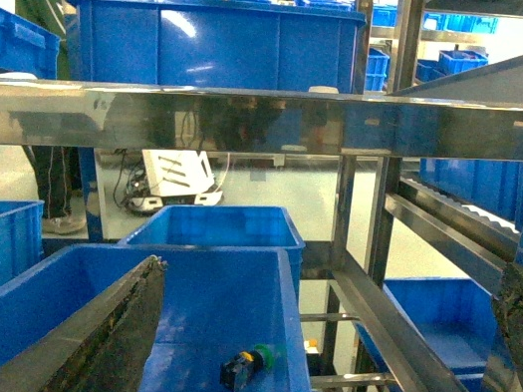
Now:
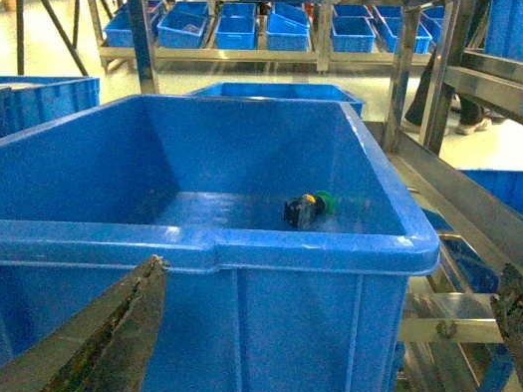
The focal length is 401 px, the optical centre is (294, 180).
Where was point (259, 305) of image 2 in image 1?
out of view
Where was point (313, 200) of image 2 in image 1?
[250, 359]
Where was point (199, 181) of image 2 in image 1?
hidden
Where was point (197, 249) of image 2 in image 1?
out of view
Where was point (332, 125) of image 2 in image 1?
[271, 273]
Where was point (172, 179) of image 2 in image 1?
hidden
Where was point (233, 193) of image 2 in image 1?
[172, 343]
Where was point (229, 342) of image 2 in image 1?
out of view
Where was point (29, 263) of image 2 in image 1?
out of view
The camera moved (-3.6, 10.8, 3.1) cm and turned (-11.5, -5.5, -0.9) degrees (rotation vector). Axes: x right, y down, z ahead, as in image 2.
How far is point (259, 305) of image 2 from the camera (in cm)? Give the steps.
In image 1: out of view, so can't triangulate
Estimated depth ≈ 22.1 cm
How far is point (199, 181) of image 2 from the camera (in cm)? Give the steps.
In image 1: hidden, so can't triangulate
Estimated depth ≈ 69.0 cm
